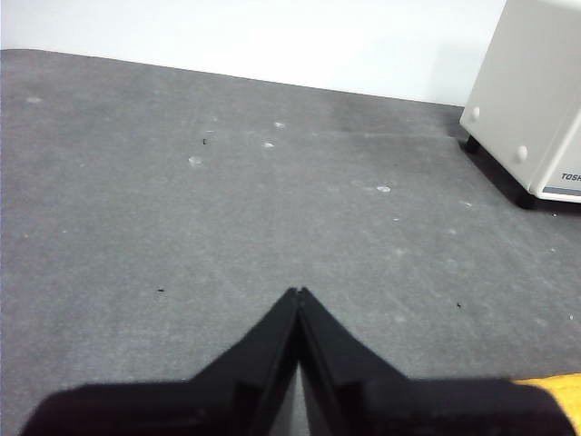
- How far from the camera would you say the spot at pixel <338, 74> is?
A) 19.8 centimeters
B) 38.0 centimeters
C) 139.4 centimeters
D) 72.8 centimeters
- D) 72.8 centimeters
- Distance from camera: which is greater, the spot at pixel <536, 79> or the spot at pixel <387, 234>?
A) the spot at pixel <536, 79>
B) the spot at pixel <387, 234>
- A) the spot at pixel <536, 79>
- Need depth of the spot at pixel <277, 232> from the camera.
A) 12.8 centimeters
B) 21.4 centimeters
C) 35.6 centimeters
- C) 35.6 centimeters
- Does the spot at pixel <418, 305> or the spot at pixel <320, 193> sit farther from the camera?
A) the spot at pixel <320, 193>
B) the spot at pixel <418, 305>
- A) the spot at pixel <320, 193>
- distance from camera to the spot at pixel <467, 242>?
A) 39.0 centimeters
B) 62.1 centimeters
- A) 39.0 centimeters
